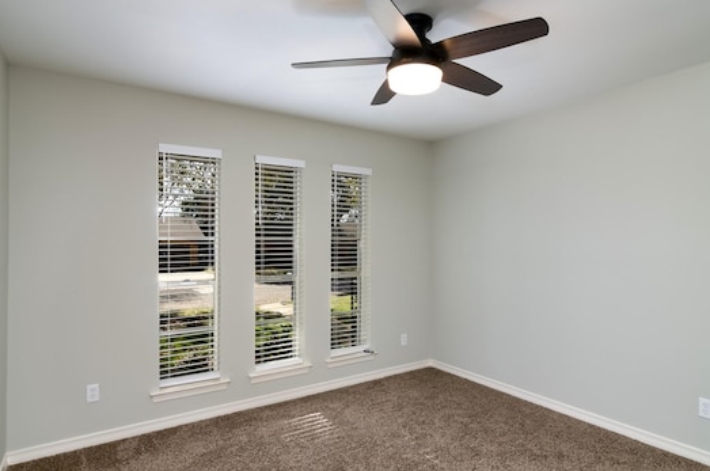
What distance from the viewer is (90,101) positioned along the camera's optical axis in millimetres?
3103

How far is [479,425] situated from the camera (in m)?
3.33

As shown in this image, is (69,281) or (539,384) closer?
(69,281)

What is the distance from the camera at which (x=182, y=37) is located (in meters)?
2.49

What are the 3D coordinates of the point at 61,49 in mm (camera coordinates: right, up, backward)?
(-1768, 1121, -2643)

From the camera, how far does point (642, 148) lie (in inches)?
123

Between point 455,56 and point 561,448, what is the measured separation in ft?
8.80

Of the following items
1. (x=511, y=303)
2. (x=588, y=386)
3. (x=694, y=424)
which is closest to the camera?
(x=694, y=424)

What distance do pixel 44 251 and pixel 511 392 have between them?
399 cm

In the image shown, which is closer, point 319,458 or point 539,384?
point 319,458

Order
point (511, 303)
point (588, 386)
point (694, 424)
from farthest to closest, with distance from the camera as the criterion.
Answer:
point (511, 303) > point (588, 386) > point (694, 424)

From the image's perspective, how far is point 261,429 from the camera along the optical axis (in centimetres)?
327

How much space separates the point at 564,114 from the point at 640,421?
248 cm

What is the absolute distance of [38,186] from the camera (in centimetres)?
293

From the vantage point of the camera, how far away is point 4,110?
2735mm

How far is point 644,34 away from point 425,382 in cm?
338

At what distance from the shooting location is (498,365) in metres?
4.16

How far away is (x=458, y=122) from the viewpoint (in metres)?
4.17

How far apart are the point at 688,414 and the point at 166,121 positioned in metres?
4.30

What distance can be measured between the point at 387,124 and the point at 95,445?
141 inches

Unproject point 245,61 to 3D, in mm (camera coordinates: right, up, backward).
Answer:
(-707, 1119, -2808)

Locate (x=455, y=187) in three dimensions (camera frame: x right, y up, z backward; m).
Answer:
(1.10, 0.52, -4.69)

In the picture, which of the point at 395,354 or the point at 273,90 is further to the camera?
the point at 395,354
